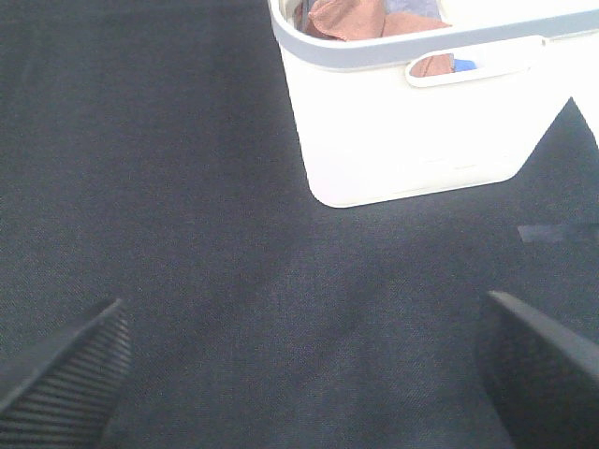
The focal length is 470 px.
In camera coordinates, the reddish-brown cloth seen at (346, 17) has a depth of 48 centimeters.
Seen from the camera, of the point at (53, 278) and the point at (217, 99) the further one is the point at (217, 99).
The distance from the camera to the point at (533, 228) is 44 centimeters.
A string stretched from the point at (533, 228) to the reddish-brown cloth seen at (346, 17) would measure 28 centimeters.
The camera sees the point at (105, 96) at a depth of 56 centimeters.
